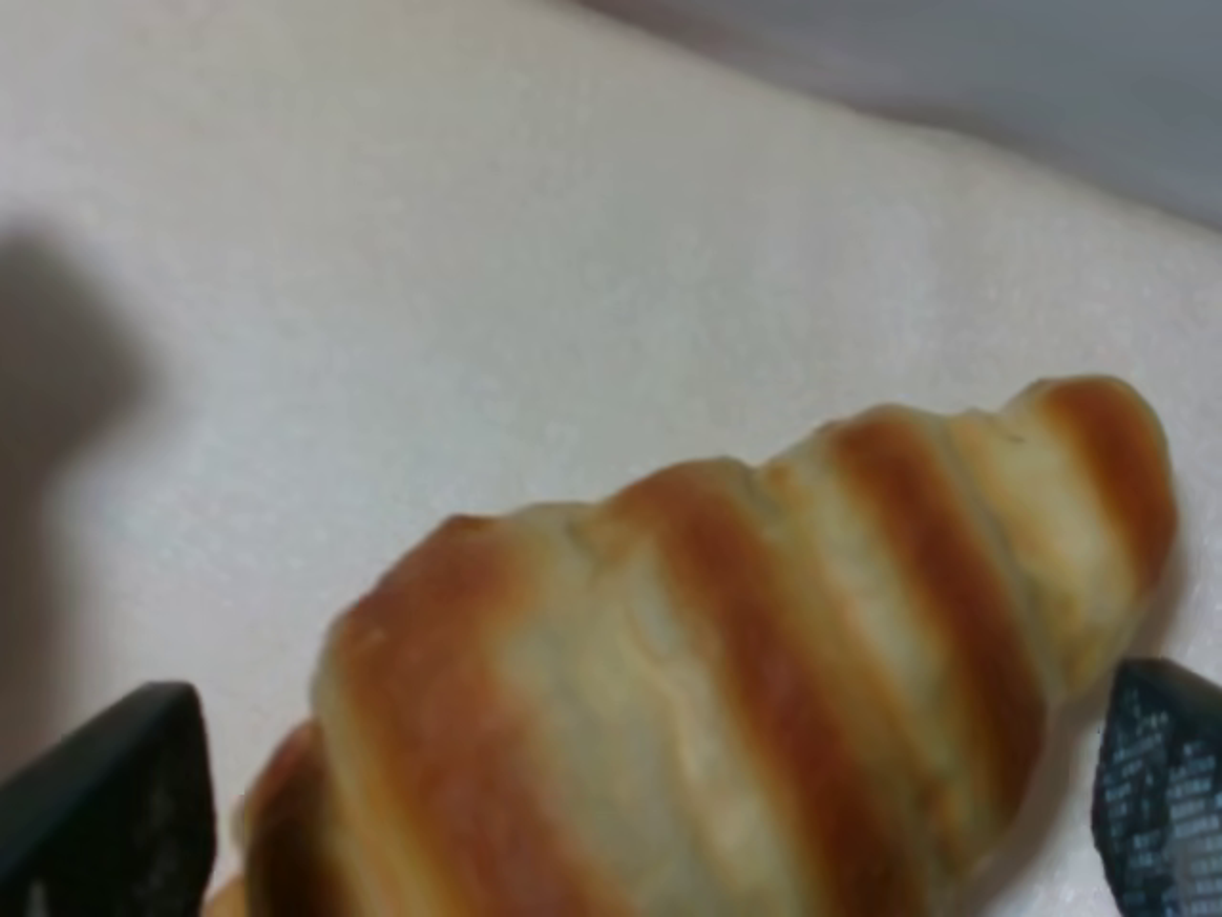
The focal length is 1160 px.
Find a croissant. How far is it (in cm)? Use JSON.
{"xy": [747, 669], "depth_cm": 11.8}
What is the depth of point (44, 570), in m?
0.17
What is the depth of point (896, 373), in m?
0.17
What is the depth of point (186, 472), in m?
0.18
